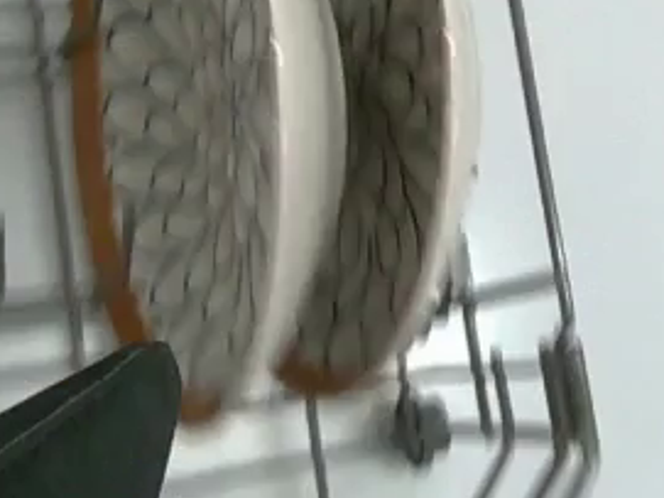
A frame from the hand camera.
The point at (45, 459) — depth?
A) 0.111 m B) 0.059 m
Answer: A
How far does the point at (148, 275) lie from the point of view of this shot?
A) 0.385 m B) 0.575 m C) 0.857 m D) 1.279 m
Answer: A
What distance is the point at (219, 266) from the camera at?
A) 0.711 m B) 0.339 m C) 0.491 m D) 1.030 m
Answer: B
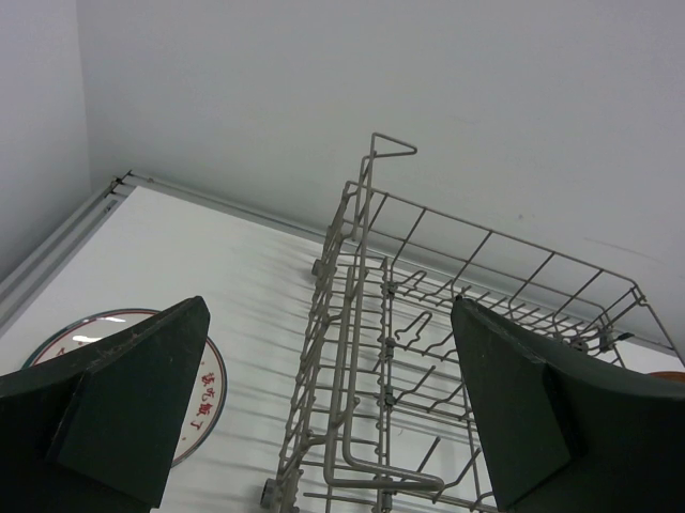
The point at (87, 42) — depth?
A) 0.592 m B) 1.222 m
Answer: A
How far does the point at (167, 103) lie from the point of view of this shot?
A) 0.306 m B) 0.636 m
Answer: B
What distance is the point at (454, 394) from the camera at?
A) 0.563 m B) 0.325 m
Answer: A
